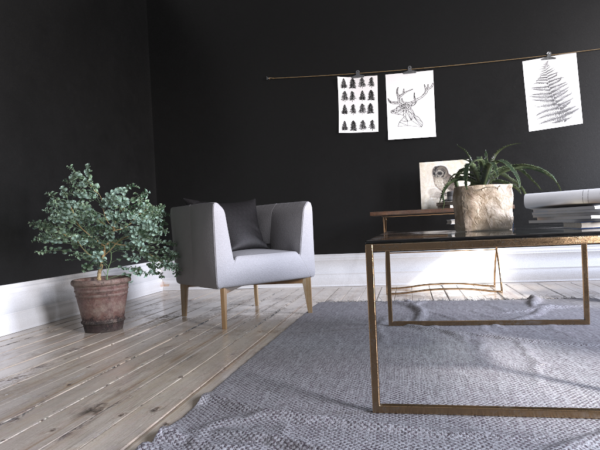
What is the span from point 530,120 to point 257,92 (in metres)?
2.67

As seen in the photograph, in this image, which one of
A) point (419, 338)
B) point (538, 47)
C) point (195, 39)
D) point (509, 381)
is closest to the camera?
point (509, 381)

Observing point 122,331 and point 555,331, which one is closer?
point 555,331

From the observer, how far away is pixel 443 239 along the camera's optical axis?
1.62 metres

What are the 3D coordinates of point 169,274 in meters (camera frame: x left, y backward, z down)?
(1.41, -5.61, 0.42)

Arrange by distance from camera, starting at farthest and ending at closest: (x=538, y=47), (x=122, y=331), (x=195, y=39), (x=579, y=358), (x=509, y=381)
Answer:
1. (x=195, y=39)
2. (x=538, y=47)
3. (x=122, y=331)
4. (x=579, y=358)
5. (x=509, y=381)

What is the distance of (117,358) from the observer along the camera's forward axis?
2.62m

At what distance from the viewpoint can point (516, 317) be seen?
3.16 m

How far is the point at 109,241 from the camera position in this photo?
3545mm

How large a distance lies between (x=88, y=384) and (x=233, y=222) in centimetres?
167

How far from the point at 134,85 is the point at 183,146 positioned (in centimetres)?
77

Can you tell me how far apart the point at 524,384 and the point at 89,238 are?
3134mm

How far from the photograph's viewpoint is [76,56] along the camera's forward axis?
435cm

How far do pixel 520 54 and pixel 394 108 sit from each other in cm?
124

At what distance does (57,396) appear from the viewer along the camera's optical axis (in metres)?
2.06

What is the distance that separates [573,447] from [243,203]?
2.87 m

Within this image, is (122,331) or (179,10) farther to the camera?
(179,10)

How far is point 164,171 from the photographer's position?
5609 mm

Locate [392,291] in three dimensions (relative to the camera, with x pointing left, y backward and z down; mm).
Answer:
(-828, -4658, 503)

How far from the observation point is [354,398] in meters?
1.83

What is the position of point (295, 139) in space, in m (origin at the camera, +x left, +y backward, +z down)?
(0.05, -5.31, -0.98)

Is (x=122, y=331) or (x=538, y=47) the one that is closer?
(x=122, y=331)

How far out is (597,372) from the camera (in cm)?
199
